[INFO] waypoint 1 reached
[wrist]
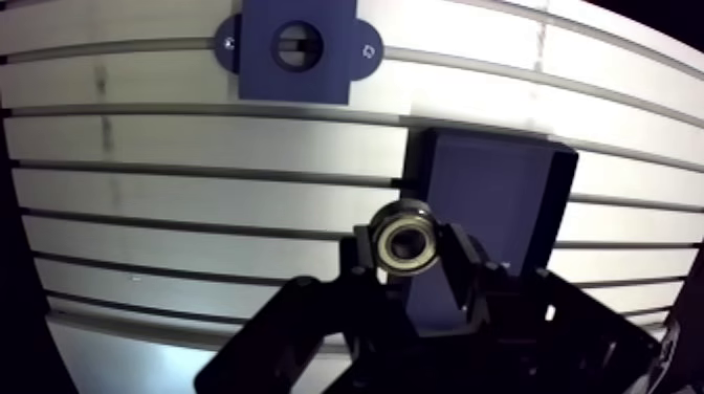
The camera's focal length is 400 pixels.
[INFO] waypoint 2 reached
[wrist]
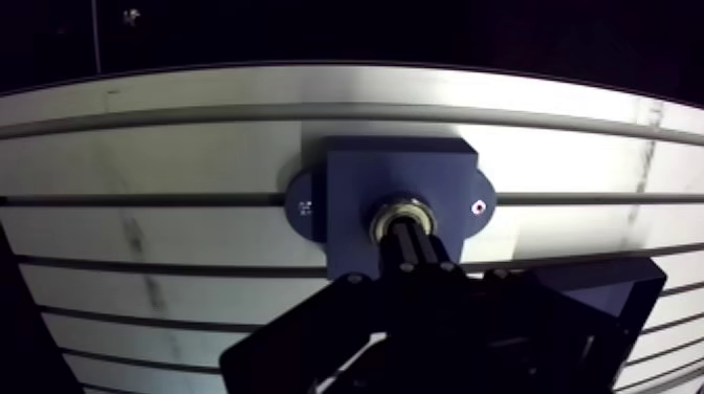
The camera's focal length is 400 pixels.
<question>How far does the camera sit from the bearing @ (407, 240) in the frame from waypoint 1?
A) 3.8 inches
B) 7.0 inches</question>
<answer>B</answer>
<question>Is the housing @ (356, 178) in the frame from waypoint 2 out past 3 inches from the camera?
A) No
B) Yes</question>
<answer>B</answer>
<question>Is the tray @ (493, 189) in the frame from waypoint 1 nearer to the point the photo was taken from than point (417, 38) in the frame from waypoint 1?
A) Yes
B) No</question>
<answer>B</answer>
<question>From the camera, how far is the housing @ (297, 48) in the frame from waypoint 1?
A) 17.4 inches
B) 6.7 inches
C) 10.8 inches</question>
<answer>C</answer>
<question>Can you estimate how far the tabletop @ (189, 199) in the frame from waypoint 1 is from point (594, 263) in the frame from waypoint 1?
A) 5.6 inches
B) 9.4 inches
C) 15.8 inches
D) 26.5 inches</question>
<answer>C</answer>
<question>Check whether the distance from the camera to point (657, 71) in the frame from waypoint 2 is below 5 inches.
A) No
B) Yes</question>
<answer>A</answer>
